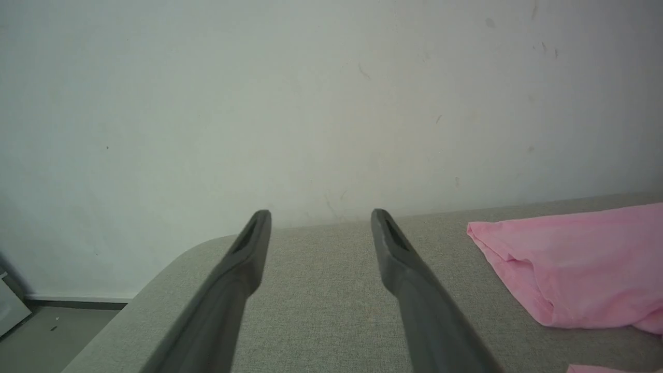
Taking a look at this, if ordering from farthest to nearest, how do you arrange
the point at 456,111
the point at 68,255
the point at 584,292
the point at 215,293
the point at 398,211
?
1. the point at 68,255
2. the point at 398,211
3. the point at 456,111
4. the point at 584,292
5. the point at 215,293

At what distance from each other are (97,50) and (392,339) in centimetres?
68.0

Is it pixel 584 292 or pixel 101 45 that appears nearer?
pixel 584 292

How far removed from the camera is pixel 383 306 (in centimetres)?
24.2

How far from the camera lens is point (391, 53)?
0.403 metres

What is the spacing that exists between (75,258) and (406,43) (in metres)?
1.063

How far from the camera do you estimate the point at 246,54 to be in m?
0.442

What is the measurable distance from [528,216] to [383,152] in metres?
0.243

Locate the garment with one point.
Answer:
(570, 263)

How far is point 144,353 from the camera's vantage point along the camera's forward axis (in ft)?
0.882

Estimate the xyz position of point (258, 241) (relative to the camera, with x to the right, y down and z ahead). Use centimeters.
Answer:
(-2.4, 2.1, 8.6)

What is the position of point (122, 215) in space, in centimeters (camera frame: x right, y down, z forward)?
(-53.1, 9.3, 63.7)

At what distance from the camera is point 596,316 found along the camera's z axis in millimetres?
179

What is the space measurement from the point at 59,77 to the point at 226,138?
37.9 centimetres

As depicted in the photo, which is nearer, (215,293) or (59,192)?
(215,293)

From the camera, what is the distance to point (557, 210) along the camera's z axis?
1.044ft

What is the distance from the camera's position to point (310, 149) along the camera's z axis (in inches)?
19.67

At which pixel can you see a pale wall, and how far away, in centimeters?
[311,103], 46.0 centimeters

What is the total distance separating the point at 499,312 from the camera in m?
0.208
